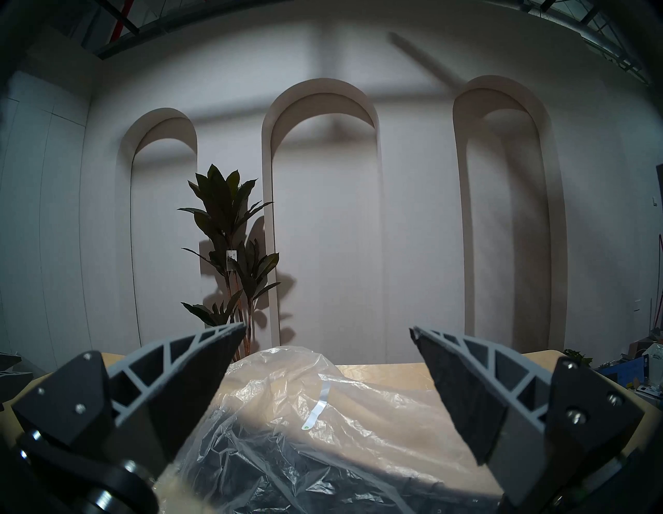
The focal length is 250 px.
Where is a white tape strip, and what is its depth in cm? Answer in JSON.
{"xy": [321, 404], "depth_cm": 29.7}
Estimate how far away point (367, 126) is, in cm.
177.6
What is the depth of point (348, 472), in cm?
21.8
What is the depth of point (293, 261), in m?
1.865
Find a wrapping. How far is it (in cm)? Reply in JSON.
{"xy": [270, 390], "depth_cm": 30.6}
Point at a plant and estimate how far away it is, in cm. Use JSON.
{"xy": [226, 213], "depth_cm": 145.4}
